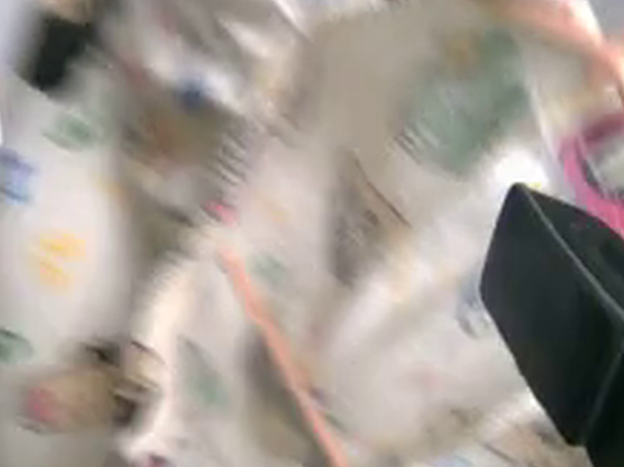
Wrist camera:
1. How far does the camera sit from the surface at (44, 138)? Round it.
33 centimetres
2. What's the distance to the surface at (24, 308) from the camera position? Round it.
34 centimetres
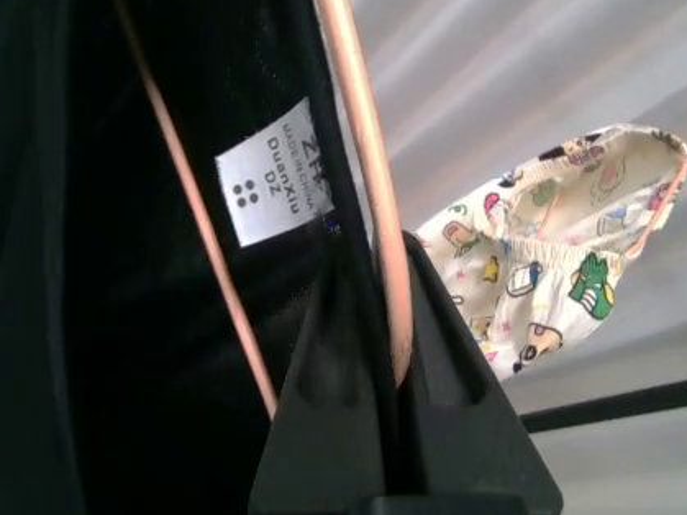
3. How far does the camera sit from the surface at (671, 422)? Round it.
97 centimetres
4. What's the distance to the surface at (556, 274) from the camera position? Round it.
42 centimetres
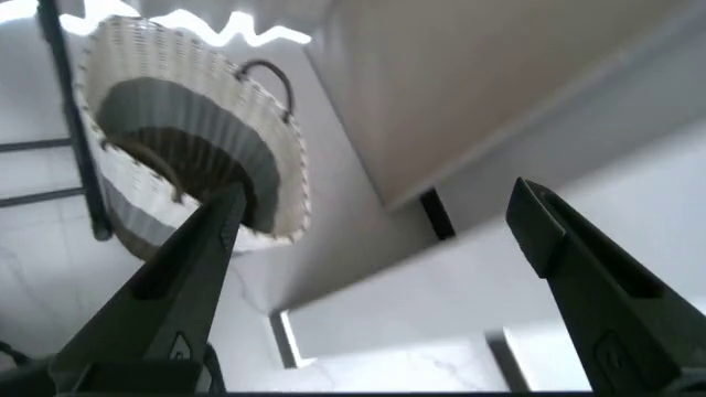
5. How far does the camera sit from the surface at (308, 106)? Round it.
134 centimetres
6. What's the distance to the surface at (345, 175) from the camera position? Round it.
130 centimetres
